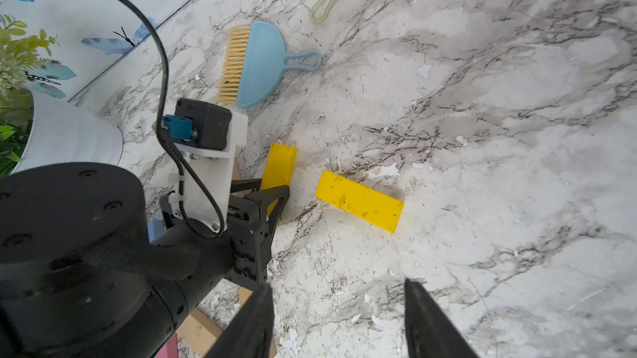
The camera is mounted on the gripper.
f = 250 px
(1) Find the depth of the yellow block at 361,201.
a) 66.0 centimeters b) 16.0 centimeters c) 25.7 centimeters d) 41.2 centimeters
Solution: c
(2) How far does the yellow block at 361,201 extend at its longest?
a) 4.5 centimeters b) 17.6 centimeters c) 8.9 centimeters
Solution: c
